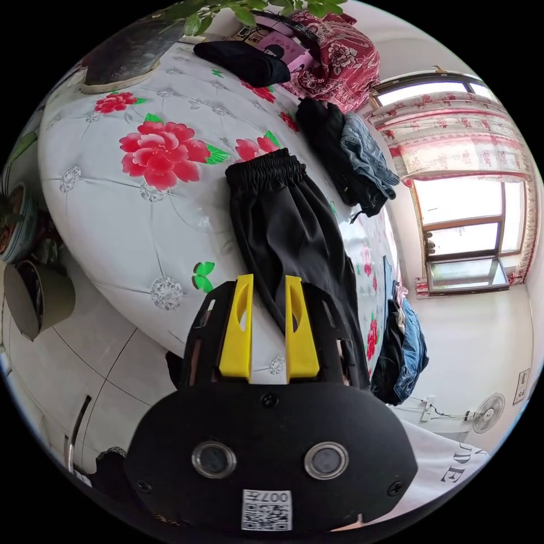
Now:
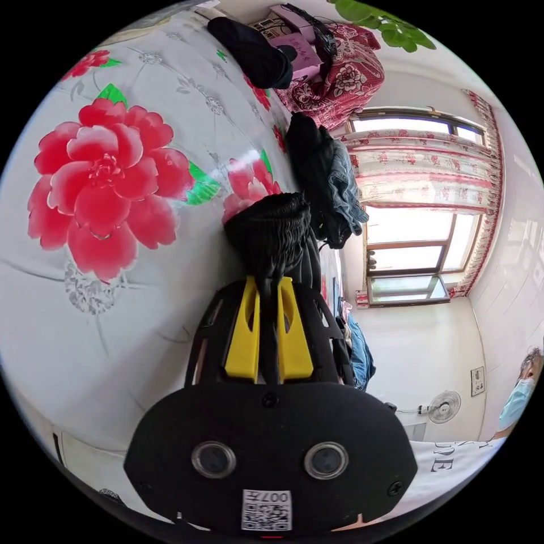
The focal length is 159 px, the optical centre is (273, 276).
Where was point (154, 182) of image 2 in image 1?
[186, 154]
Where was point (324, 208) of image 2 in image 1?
[346, 172]
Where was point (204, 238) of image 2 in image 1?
[218, 181]
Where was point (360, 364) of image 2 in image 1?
[412, 352]
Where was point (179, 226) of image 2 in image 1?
[202, 174]
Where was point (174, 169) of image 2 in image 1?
[197, 148]
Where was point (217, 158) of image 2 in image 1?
[226, 140]
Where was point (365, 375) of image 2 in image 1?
[416, 365]
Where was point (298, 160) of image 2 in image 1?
[310, 135]
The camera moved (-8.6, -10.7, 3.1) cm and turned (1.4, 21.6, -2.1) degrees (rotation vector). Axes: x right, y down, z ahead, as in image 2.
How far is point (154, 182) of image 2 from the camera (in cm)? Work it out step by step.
Match in image 1: (186, 154)
Lens distortion: too large to triangulate
Estimated depth: about 8.6 cm
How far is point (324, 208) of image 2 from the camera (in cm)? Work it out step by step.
Match in image 1: (346, 172)
Lens distortion: too large to triangulate
Estimated depth: about 44.0 cm
